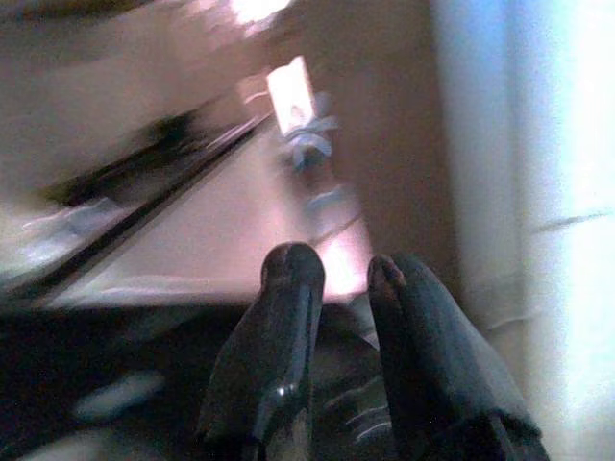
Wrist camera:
[request] What's the camera's distance to point (x=428, y=354)? Use cm. No need to be exact.
[reply] 6 centimetres
[request] What's the camera's distance to point (x=276, y=330)? Use cm. No need to be exact.
[reply] 7 centimetres
[request] What's the camera's distance to point (x=306, y=422)? Use cm. No need to be exact.
[reply] 6 centimetres
[request] What's the camera's distance to point (x=309, y=275)? Use cm. No need to be exact.
[reply] 8 centimetres
